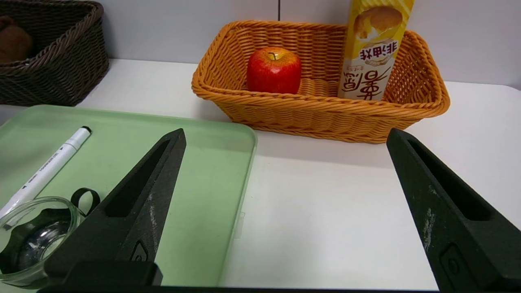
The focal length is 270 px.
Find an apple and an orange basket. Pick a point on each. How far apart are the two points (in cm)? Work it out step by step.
Apple: pixel (274, 71), depth ≈ 35.2 cm
Orange basket: pixel (310, 113), depth ≈ 32.3 cm
Gap across the image ≈ 7.3 cm
Depth gap = 35.2 - 32.3 = 2.9 cm
Straight-line distance = sqrt(gap across the image^2 + depth gap^2) = sqrt(7.3^2 + 2.9^2) = 7.9 cm
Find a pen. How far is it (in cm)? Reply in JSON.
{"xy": [38, 180], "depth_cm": 32.5}
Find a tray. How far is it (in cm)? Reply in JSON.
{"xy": [221, 143], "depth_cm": 38.0}
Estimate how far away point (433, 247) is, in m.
0.088
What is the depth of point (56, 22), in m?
0.480
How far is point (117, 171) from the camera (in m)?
0.350
